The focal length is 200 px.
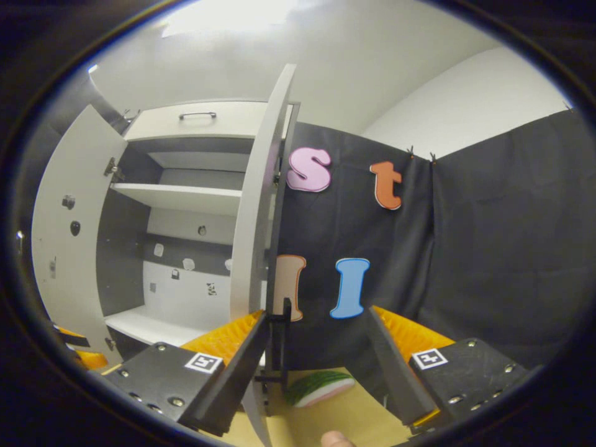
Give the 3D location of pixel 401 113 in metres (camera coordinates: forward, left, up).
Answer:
(1.394, -0.917, 1.159)

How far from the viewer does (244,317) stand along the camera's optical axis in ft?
0.436

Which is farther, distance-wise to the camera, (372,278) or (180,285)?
(372,278)

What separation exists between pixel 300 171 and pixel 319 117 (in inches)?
61.75

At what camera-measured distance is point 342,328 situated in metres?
0.756

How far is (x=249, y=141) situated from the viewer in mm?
448

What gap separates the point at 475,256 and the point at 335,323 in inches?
27.36

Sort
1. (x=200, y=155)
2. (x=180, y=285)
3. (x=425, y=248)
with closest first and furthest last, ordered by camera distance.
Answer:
(x=200, y=155) → (x=180, y=285) → (x=425, y=248)

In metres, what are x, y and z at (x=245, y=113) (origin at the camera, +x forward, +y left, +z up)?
(0.437, 0.143, 0.323)

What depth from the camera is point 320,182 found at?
31.94 inches

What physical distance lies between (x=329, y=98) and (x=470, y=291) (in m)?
2.046

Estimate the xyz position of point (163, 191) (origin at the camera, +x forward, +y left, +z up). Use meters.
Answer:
(0.416, 0.340, 0.092)

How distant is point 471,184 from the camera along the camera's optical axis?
655 millimetres

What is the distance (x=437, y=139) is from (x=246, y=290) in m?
1.440

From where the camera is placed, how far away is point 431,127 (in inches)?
40.75

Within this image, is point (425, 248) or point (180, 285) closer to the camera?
point (180, 285)

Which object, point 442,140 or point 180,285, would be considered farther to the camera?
point 442,140

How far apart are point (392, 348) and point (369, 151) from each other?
1001 millimetres

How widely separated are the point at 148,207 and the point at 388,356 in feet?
2.720

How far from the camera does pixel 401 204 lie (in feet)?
2.824

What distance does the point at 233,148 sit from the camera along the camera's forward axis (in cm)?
48.4

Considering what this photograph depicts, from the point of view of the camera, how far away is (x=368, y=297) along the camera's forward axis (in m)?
0.788

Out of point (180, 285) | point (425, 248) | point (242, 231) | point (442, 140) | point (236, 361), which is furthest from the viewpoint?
point (442, 140)
